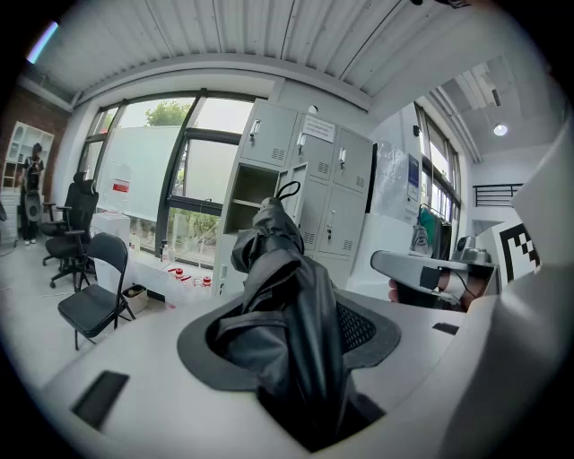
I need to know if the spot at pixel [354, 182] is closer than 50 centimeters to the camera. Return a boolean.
false
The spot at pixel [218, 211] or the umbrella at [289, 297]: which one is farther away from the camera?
the spot at pixel [218, 211]
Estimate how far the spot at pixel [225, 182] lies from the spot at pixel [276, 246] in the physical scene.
~162.7 centimeters
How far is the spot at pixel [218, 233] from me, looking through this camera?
~72.1 centimeters
